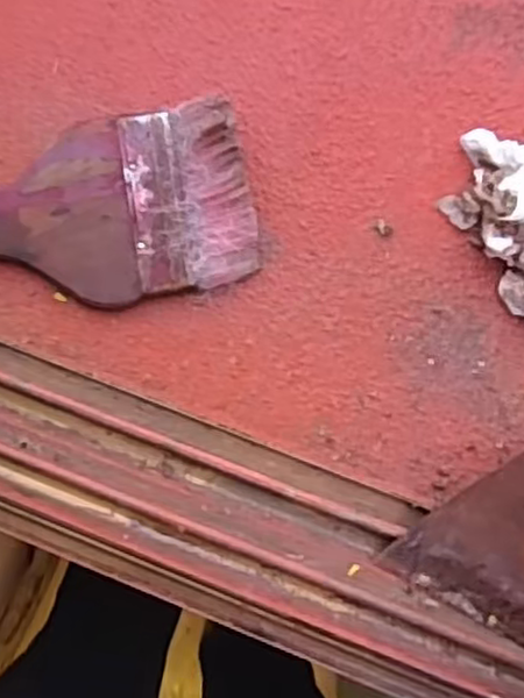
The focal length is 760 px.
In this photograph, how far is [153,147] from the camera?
14.27 inches

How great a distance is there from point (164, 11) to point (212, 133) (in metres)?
0.079

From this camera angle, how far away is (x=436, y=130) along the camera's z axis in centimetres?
38.5

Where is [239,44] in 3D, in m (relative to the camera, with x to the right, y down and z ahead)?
(-0.012, -0.156, 0.379)

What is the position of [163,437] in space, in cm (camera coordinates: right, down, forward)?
(-4.7, 4.2, 36.3)

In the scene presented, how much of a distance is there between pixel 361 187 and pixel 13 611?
0.691 meters

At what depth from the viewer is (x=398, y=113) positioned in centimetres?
38.4

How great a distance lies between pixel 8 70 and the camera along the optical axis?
1.224ft

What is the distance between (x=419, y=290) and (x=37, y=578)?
67.7cm

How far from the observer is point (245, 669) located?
3.104 ft

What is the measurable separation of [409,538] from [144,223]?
7.41 inches

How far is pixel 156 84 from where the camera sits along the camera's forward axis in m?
0.376

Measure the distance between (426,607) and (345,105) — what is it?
24.0 cm

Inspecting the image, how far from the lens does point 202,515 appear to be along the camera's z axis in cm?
36.1

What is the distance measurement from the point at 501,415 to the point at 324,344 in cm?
8.9

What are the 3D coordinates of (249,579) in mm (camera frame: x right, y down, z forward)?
(-7, 105, 363)

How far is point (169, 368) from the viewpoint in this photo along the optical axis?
1.238ft

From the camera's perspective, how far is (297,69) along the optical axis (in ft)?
1.248
